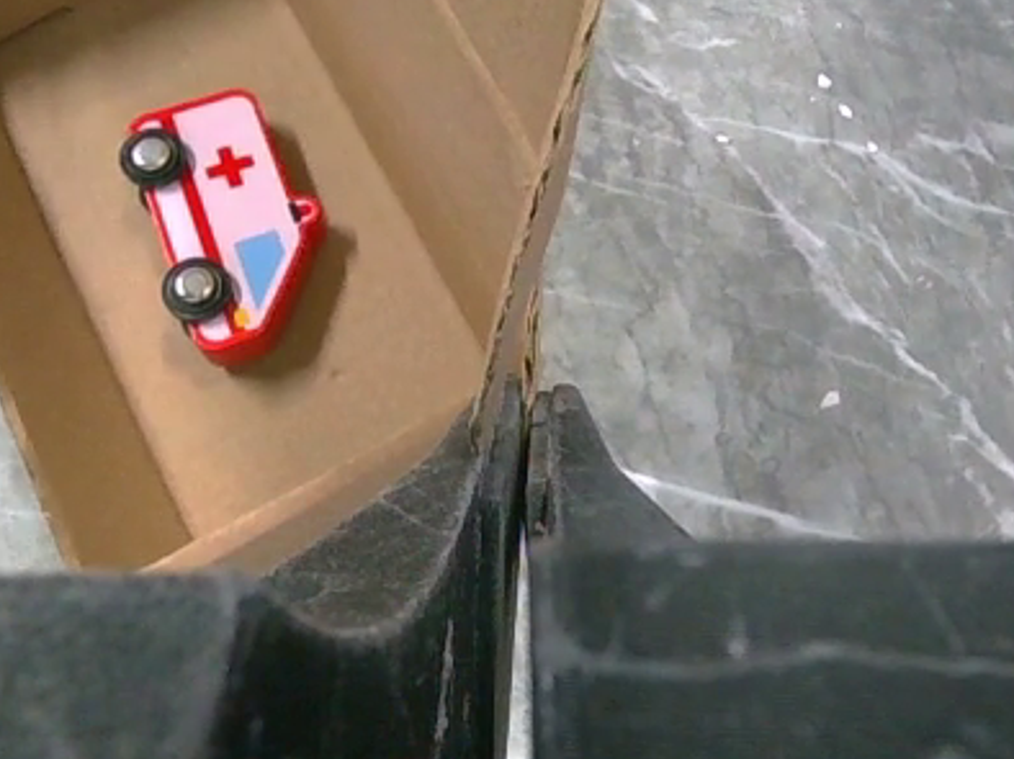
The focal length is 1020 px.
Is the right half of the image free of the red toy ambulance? yes
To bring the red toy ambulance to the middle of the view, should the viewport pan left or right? left
